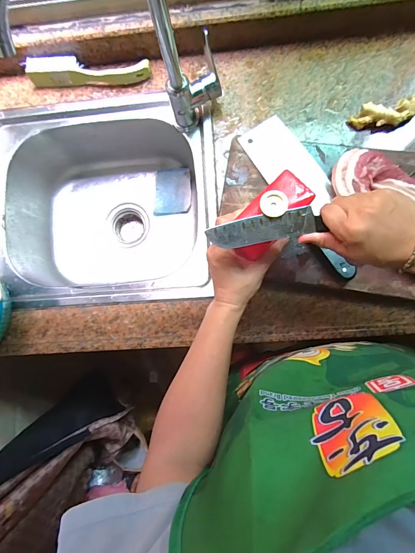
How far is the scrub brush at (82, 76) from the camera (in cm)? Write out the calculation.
Edge pixels: (25, 72), (151, 69)
Physical size across the view ≈ 23.3 cm
Size in the image = √((151 − 25)² + (72 − 69)²) = 126 px
Focal length ≈ 330 px
Depth = focal length × physical size / size in the image = 330 × 23.3 / 126 = 61.0 cm
